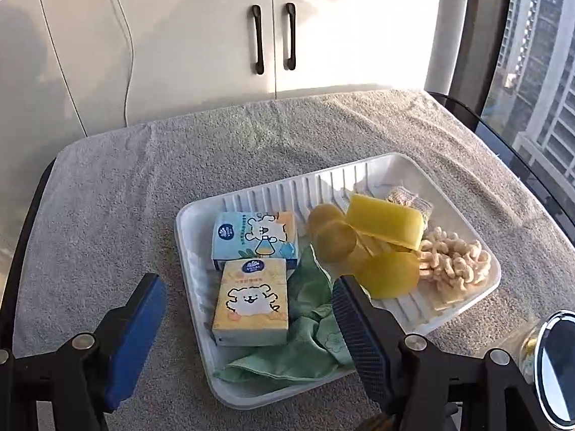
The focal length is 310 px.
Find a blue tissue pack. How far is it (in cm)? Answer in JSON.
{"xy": [250, 236], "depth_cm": 26.9}
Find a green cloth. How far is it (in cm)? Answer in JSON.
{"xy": [301, 347], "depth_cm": 18.3}
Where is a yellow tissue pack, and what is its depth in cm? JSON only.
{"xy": [250, 307], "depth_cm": 21.1}
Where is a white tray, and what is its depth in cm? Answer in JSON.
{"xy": [195, 226], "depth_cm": 29.3}
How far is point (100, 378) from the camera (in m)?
0.064
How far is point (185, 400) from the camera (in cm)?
19.7
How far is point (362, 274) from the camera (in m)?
0.241
